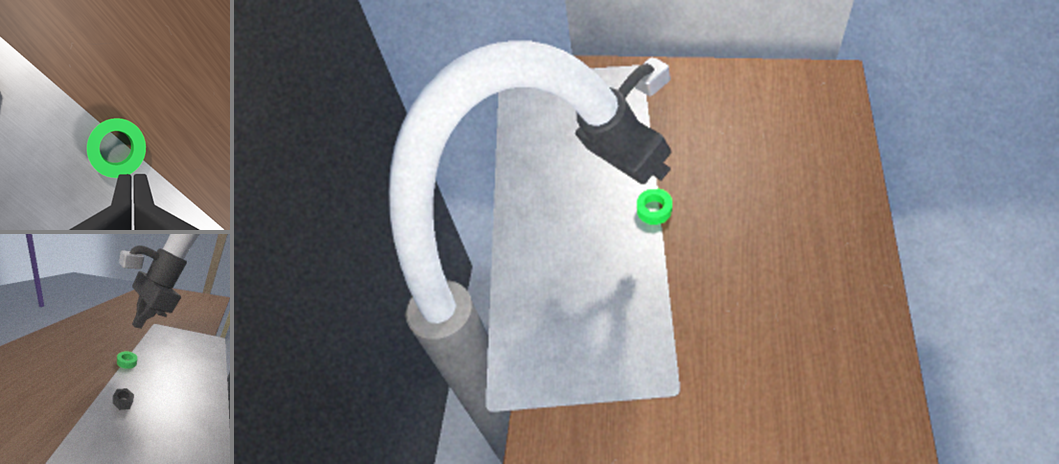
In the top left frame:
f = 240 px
the spot at x=180, y=142 further than 0.13 m from cam -> Yes.
the spot at x=31, y=194 further than 0.1 m from cam -> Yes.
the spot at x=178, y=166 further than 0.1 m from cam -> Yes.
the spot at x=225, y=71 further than 0.1 m from cam -> Yes.
